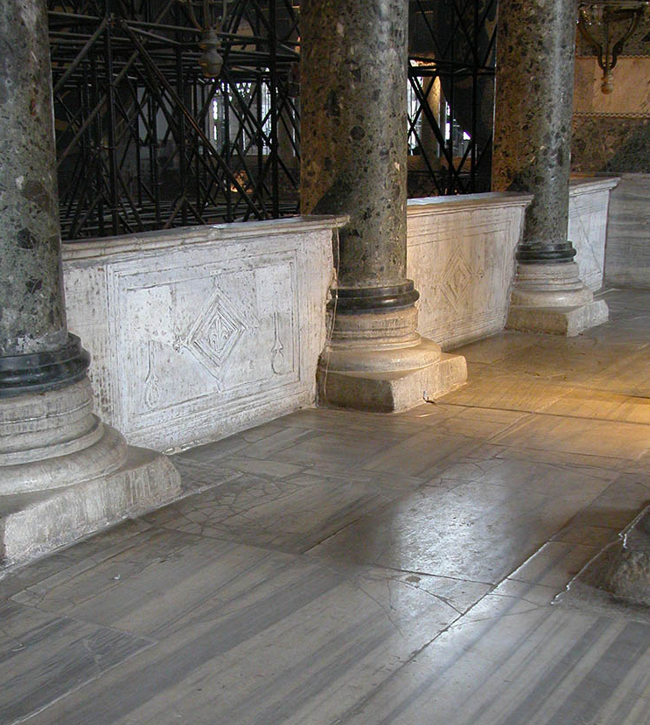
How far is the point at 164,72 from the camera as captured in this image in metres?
13.8

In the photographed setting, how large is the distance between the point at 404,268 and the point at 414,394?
72cm

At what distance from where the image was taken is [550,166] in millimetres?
7497

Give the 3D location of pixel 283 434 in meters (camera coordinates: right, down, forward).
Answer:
(-0.19, 0.32, 4.88)

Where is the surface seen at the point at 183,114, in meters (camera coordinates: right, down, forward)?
(-1.22, -2.15, 9.30)

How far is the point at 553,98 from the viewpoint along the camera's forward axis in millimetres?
7354

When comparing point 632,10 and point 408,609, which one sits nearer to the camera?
point 408,609

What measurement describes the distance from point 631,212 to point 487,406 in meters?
4.91

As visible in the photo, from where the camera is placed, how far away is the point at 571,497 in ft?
12.9

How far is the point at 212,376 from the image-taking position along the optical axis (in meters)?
4.75

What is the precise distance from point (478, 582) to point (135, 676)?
1070 mm

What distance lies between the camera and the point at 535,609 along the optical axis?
116 inches

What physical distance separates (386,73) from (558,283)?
282cm

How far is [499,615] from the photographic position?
293 centimetres

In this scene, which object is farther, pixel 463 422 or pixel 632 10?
pixel 632 10

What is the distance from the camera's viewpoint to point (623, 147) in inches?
388

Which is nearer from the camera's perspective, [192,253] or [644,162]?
[192,253]

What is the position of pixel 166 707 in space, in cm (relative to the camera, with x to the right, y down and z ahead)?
(-36, 79, 246)

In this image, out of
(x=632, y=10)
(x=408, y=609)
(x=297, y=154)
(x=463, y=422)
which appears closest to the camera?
(x=408, y=609)

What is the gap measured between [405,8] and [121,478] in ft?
9.58

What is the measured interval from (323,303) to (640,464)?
6.02 feet

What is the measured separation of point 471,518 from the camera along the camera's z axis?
372 centimetres

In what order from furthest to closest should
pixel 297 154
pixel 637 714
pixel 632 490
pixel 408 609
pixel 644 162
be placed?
pixel 297 154, pixel 644 162, pixel 632 490, pixel 408 609, pixel 637 714
